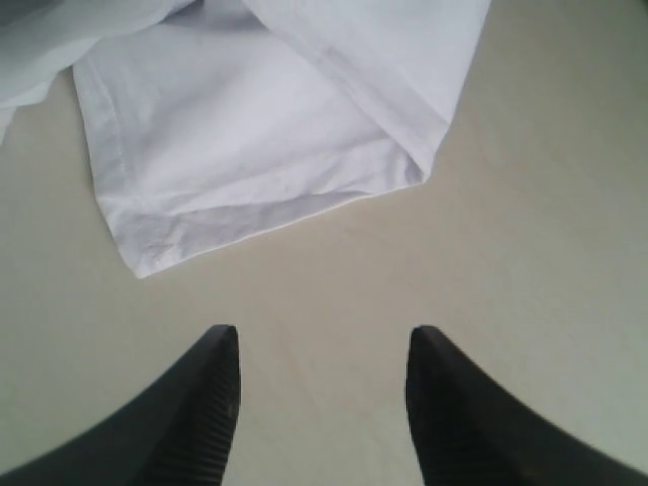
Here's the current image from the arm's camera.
Question: Is the spot at pixel (26, 397) less than 13 centimetres away from where the picture was taken?
1: Yes 2: No
Answer: 2

Question: Please report the distance between the lens and the spot at pixel (223, 461).
1: 7.0 centimetres 2: 10.5 centimetres
Answer: 2

Question: distance camera the spot at pixel (488, 322)
1: 122.9 centimetres 2: 25.8 centimetres 3: 56.4 centimetres 4: 268.1 centimetres
Answer: 2

Question: What's the range from the camera to the spot at pixel (61, 260)?
1: 78.7 centimetres 2: 44.3 centimetres 3: 24.9 centimetres 4: 14.0 centimetres
Answer: 3

Question: What's the depth to the spot at pixel (188, 278)?
1: 12.1 centimetres 2: 17.5 centimetres 3: 36.3 centimetres 4: 25.2 centimetres
Answer: 4

Question: Could you estimate how far the spot at pixel (482, 157) is from the camera?
1: 25.6 centimetres 2: 12.2 centimetres 3: 53.6 centimetres 4: 5.9 centimetres
Answer: 1

